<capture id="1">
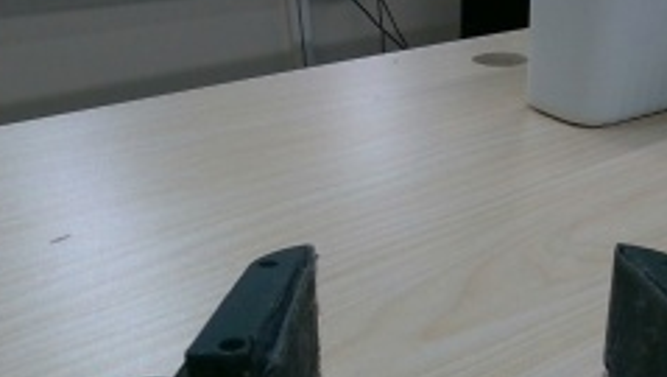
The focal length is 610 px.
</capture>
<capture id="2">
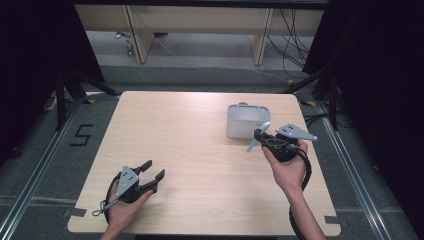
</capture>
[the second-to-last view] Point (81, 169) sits 35 centimeters from the camera.
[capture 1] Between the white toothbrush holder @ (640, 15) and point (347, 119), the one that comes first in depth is the white toothbrush holder @ (640, 15).
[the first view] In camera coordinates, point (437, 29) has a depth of 188 centimeters.
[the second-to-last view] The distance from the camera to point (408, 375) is 18 centimeters.
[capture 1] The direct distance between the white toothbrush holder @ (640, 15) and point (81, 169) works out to 32 centimeters.
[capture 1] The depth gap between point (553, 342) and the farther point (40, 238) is 9 centimeters.
